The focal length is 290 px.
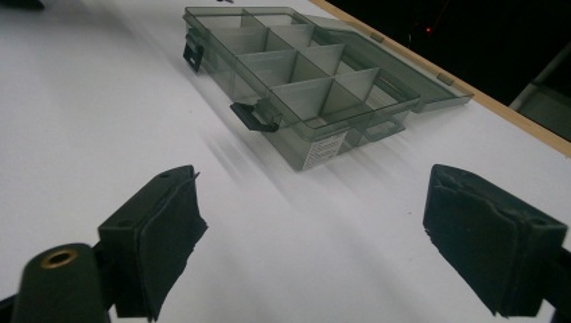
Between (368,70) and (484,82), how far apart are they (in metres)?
1.63

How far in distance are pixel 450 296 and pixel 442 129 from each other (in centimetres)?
18.6

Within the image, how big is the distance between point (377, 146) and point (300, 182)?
9.1 centimetres

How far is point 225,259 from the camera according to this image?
0.512 feet

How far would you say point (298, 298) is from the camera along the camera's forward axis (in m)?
0.15

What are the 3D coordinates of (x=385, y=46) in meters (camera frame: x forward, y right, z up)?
(0.427, 0.148, 0.169)

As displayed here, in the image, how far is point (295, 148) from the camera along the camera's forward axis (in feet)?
0.67

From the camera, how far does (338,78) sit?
0.24 m

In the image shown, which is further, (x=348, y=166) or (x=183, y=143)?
(x=348, y=166)

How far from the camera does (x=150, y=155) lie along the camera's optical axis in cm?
19.4

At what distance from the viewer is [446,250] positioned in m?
0.09

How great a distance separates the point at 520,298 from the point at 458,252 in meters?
0.02

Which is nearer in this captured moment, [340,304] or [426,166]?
[340,304]

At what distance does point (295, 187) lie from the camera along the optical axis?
20.2 cm

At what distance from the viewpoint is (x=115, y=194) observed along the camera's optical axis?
0.17 metres

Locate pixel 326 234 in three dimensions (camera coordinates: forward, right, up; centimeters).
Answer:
(18.1, 2.6, -4.5)

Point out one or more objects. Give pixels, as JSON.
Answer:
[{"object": "box", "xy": [303, 74]}]

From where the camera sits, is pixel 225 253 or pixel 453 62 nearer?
pixel 225 253
